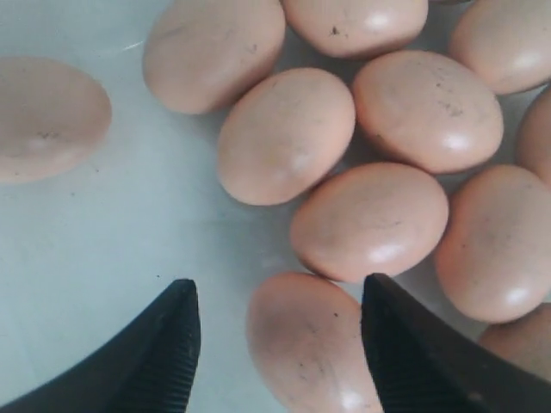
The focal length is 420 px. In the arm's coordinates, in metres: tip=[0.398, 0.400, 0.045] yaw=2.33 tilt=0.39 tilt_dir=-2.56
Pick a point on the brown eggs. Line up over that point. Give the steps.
Brown eggs: pixel (309, 348)
Where the gripper would land: (271, 290)
Gap right in the image ≈ 0.011 m
Gap up in the image ≈ -0.016 m
Image right, in the arm's axes = (cos(yaw), sin(yaw)) = (cos(2.33), sin(2.33)) = (-0.688, 0.725)
Image up, in the arm's axes = (-sin(yaw), cos(yaw)) = (-0.725, -0.688)
Move = gap right * image right + gap up * image up = 0.011 * (-0.688, 0.725) + (-0.016) * (-0.725, -0.688) = (0.004, 0.019) m
New position = tip + move = (0.398, 0.400) + (0.004, 0.019) = (0.402, 0.419) m
Length of the move = sqrt(0.004^2 + 0.019^2) = 0.019 m
Lined up to begin with (within 0.02 m)? 0.019 < 0.02, so yes
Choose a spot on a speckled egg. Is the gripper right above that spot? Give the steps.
Speckled egg: pixel (427, 109)
Where the gripper would land: (271, 290)
Gap right in the image ≈ 0.051 m
Gap up in the image ≈ 0.062 m
Image right, in the arm's axes = (cos(yaw), sin(yaw)) = (cos(2.33), sin(2.33)) = (-0.688, 0.725)
Image up, in the arm's axes = (-sin(yaw), cos(yaw)) = (-0.725, -0.688)
Move = gap right * image right + gap up * image up = 0.051 * (-0.688, 0.725) + 0.062 * (-0.725, -0.688) = (-0.080, -0.006) m
New position = tip + move = (0.398, 0.400) + (-0.080, -0.006) = (0.318, 0.394) m
Length of the move = sqrt((-0.080)^2 + (-0.006)^2) = 0.080 m
Lined up (within 0.02 m)? 0.080 >= 0.02, so no
